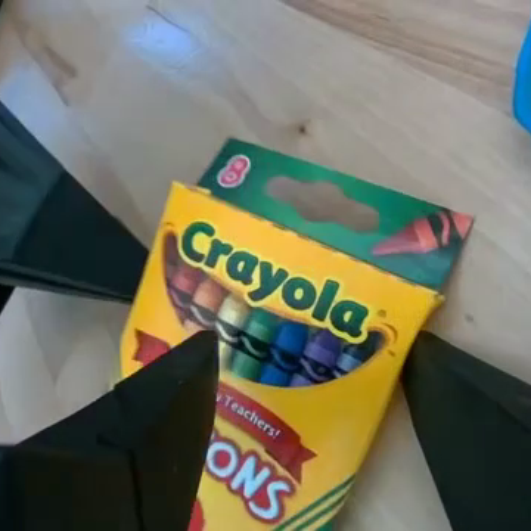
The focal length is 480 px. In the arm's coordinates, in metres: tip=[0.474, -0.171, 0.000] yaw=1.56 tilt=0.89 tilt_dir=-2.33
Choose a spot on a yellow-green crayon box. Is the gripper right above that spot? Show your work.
Yellow-green crayon box: at (301, 257)
Spot straight below the gripper: (309, 353)
Error right in the picture ≈ 0.009 m
Error up in the picture ≈ 0.019 m
Picture right, in the arm's axes = (cos(yaw), sin(yaw)) = (cos(1.56), sin(1.56)) = (0.011, 1.000)
Picture up, in the arm's axes = (-sin(yaw), cos(yaw)) = (-1.000, 0.011)
Move = error right × picture right + error up × picture up = 0.009 × (0.011, 1.000) + 0.019 × (-1.000, 0.011) = (-0.019, 0.009) m
Goal = tip + move = (0.474, -0.171) + (-0.019, 0.009) = (0.455, -0.162) m
Length of the move = √((-0.019)² + 0.009²) = 0.021 m
Lined up (within 0.02 m)? 0.021 ≥ 0.02, so no
